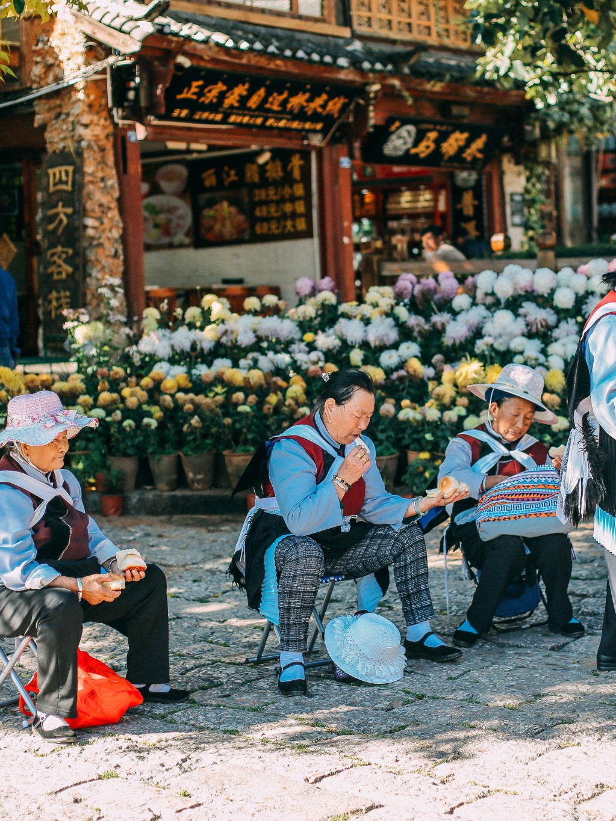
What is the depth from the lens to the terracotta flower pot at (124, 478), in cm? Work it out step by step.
Edges: (123, 456), (123, 492)
True span parallel to the image plane ≈ 26.1 cm
Apparent span = 492 - 456 = 36 px
Focal length ≈ 1260 px
Distance from the camera = focal length * true span / apparent span = 1260 * 26.1 / 36 = 913.5 cm
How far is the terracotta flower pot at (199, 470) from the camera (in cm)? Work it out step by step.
Edges: (196, 454), (196, 490)
True span parallel to the image plane ≈ 26.0 cm
Apparent span = 490 - 454 = 36 px
Distance from the camera = focal length * true span / apparent span = 1260 * 26.0 / 36 = 910.0 cm
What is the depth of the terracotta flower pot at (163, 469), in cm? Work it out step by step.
Edges: (163, 454), (163, 491)
True span parallel to the image plane ≈ 26.9 cm
Apparent span = 491 - 454 = 37 px
Distance from the camera = focal length * true span / apparent span = 1260 * 26.9 / 37 = 916.1 cm
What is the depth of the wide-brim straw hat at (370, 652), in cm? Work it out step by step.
Edges: (326, 648), (405, 649)
True span parallel to the image plane ≈ 32.6 cm
Apparent span = sqrt((405 - 326)^2 + (649 - 648)^2) = 79 px
Distance from the camera = focal length * true span / apparent span = 1260 * 32.6 / 79 = 519.9 cm
